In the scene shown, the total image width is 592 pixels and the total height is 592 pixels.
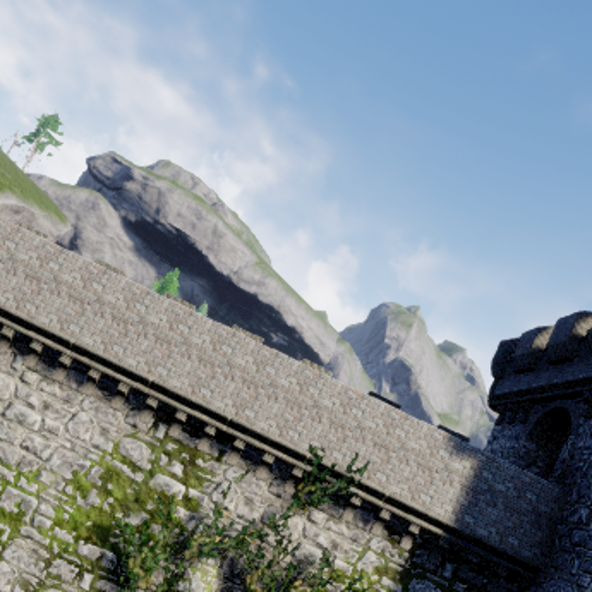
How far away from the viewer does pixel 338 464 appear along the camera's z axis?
1643cm

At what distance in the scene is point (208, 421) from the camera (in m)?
16.4

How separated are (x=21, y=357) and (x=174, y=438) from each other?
215 inches

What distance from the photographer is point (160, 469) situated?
16.2m

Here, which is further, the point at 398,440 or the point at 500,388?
the point at 500,388

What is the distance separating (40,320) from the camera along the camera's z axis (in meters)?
16.5

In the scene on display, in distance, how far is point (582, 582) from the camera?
14433 millimetres

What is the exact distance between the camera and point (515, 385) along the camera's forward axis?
929 inches

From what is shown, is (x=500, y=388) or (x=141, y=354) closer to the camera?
(x=141, y=354)

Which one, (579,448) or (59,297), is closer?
(59,297)

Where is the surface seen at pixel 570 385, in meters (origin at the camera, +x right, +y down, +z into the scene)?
(9.55, 3.29, 19.66)

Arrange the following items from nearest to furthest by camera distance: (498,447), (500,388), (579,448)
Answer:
1. (579,448)
2. (498,447)
3. (500,388)

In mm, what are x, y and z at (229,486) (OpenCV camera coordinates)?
(-2054, 5833, 15861)

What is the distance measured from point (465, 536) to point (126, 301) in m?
12.8

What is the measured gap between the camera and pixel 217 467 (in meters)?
16.4

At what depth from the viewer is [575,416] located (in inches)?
747

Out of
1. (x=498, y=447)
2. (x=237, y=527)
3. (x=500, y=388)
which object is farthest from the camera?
(x=500, y=388)

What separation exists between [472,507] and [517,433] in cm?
673

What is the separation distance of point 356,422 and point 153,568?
7.55 m

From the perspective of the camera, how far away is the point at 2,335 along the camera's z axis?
1647 centimetres

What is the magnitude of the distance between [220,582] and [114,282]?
9866 mm

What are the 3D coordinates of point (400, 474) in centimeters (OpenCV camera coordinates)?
(320, 560, 1657)

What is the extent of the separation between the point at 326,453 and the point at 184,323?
6.01 metres
